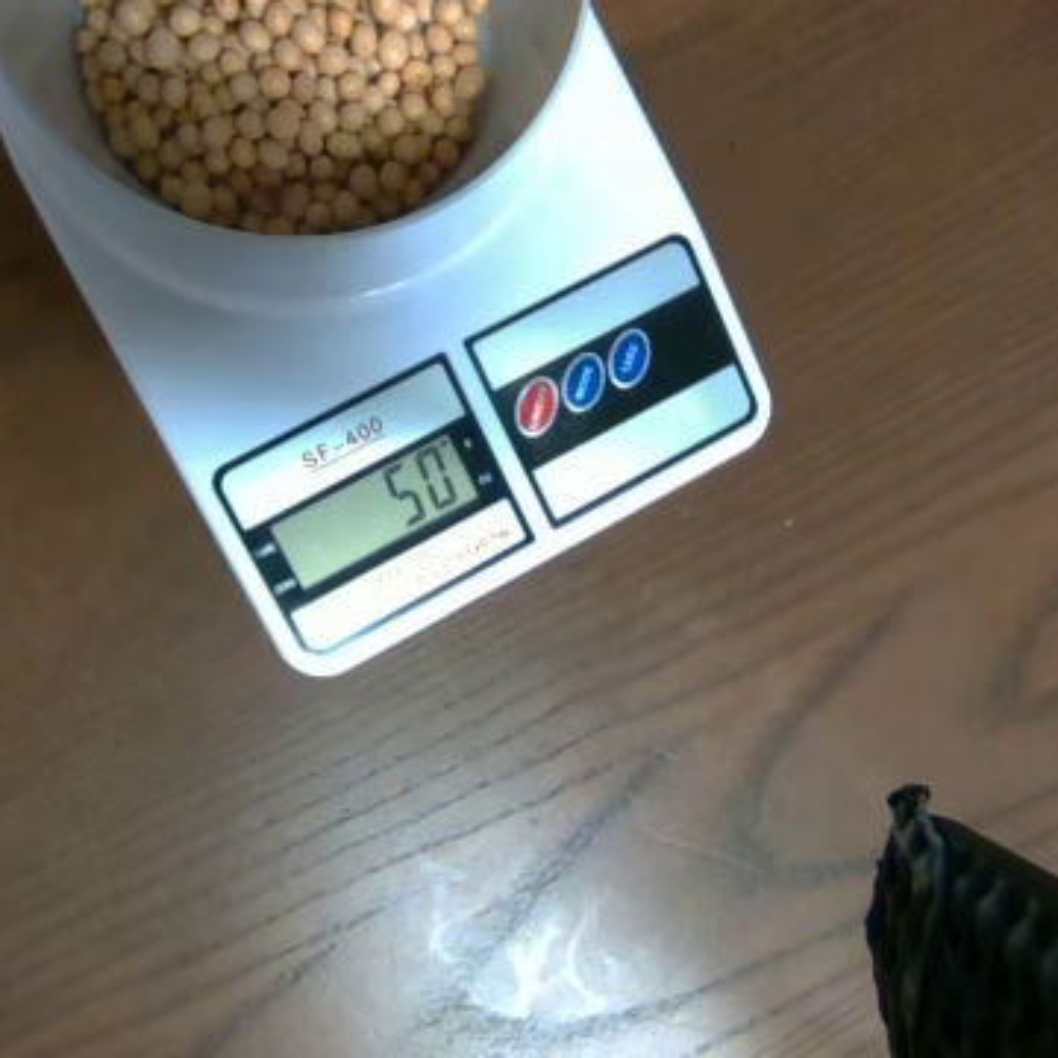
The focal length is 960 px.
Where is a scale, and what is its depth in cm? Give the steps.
Pixel: (442, 383)
Opposite edges: (119, 358), (631, 87)
Size in the image = √((631 - 119)² + (358 - 87)²) = 579 px
Physical size ≈ 15.1 cm
Distance = focal length × physical size / size in the image = 960 × 15.1 / 579 = 25.0 cm
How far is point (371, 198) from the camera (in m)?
0.219
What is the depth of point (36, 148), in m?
0.183
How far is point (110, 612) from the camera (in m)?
0.256
